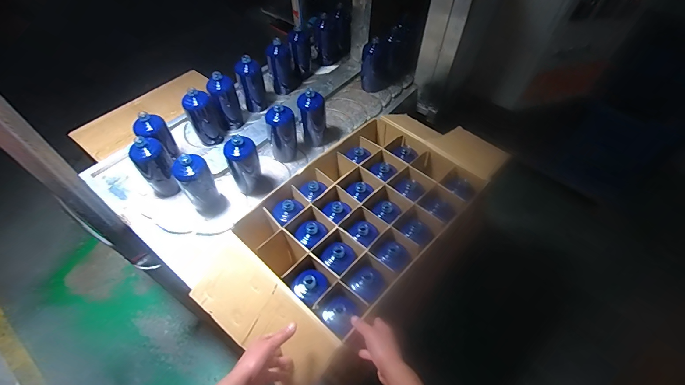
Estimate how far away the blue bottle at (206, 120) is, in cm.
104.4
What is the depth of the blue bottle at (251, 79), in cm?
114.6
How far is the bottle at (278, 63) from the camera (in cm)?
121.4
